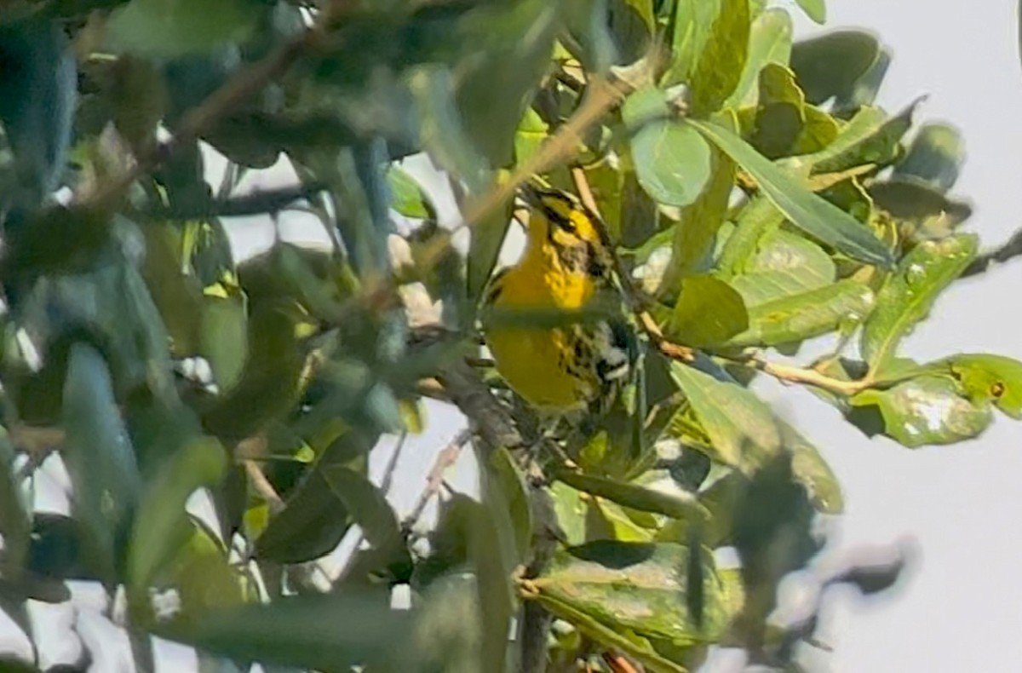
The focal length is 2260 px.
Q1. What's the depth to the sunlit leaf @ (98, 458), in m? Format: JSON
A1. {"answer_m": 0.572}

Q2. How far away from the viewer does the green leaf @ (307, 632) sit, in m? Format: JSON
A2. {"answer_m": 0.559}

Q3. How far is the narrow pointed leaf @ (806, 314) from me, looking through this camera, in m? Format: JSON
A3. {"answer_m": 0.904}

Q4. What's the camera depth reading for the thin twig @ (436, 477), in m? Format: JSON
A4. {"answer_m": 0.920}

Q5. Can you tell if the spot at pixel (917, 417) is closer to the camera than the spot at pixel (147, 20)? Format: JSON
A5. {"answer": false}

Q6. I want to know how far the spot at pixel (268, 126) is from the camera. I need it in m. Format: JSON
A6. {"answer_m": 0.635}

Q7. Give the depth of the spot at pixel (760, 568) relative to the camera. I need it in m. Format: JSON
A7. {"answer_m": 0.660}

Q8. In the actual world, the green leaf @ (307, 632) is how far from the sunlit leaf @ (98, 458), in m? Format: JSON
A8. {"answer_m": 0.070}

